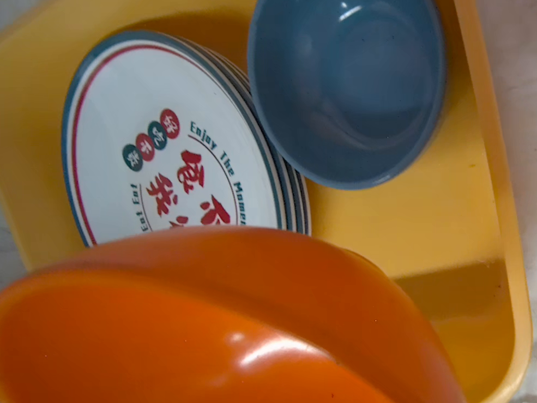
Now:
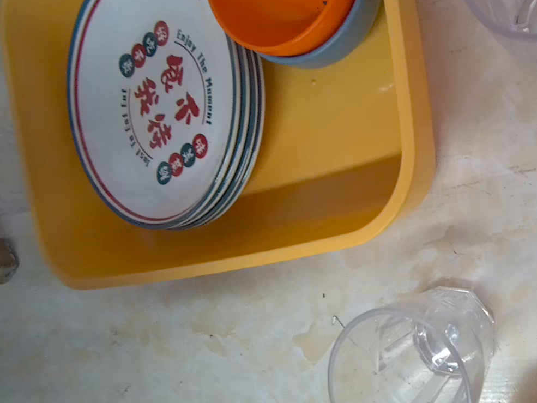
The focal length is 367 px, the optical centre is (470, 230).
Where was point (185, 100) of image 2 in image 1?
[211, 203]
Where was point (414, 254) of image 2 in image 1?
hidden
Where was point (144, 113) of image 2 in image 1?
[163, 213]
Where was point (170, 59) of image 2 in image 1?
[186, 155]
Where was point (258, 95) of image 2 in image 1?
[305, 210]
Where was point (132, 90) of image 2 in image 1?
[144, 186]
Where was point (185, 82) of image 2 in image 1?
[208, 183]
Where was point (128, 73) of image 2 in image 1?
[135, 167]
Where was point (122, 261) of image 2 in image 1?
hidden
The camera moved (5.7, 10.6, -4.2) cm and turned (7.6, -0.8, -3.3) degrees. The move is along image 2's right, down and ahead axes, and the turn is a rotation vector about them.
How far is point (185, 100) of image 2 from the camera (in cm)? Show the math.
Same point in image 1: (211, 203)
Lens distortion: small, but non-square pixels can throw off triangulation
Estimated depth ~ 29.8 cm
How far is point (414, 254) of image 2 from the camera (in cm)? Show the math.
Same point in image 1: hidden, so can't triangulate
Estimated depth ~ 28.0 cm
